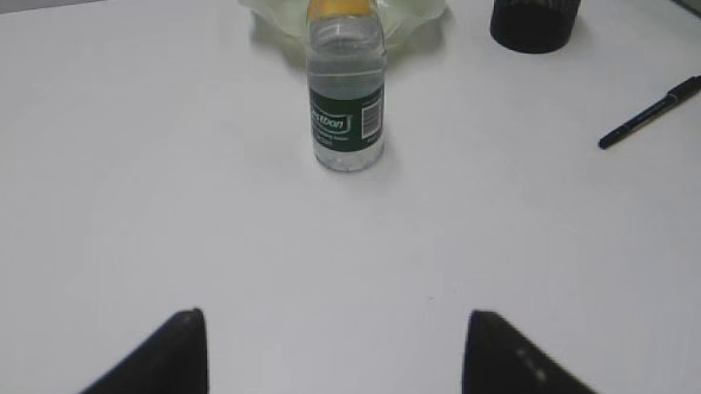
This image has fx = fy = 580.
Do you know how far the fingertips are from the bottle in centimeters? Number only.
31.0

